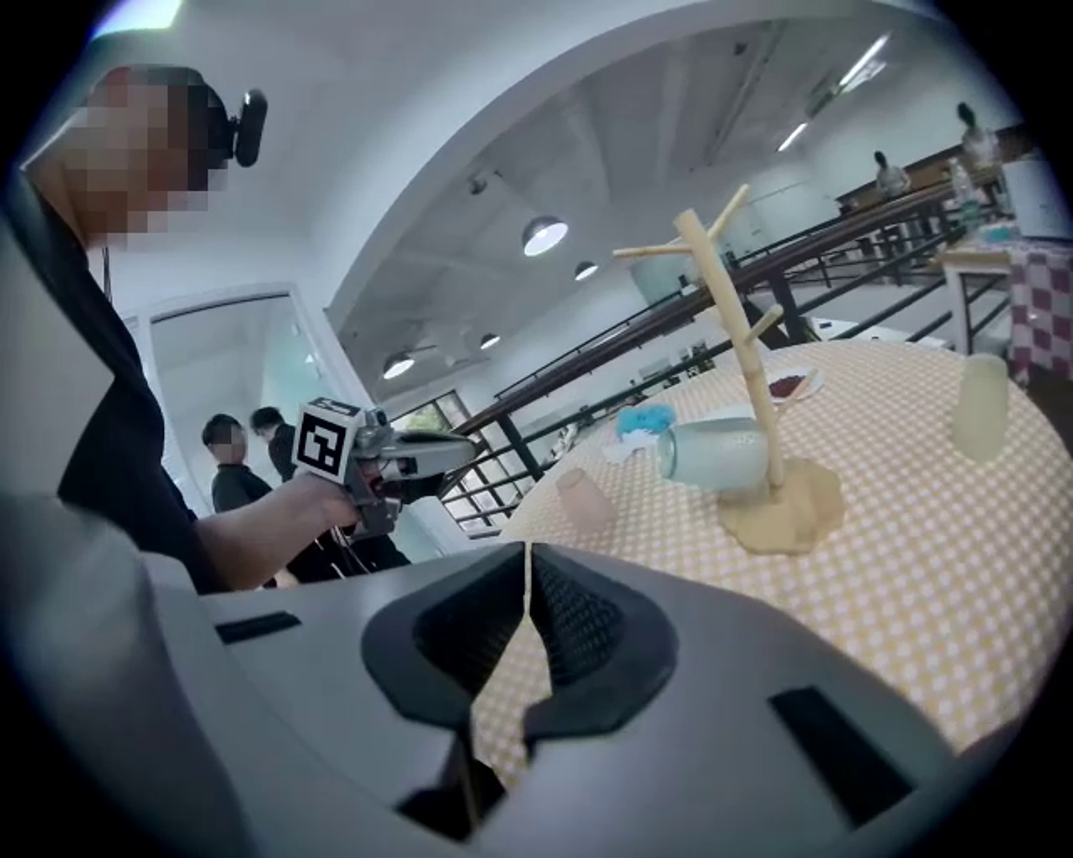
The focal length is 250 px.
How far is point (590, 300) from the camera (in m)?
5.717
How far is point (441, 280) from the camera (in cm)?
401.6
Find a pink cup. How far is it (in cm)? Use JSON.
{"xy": [585, 501], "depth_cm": 41.2}
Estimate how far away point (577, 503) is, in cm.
41.4
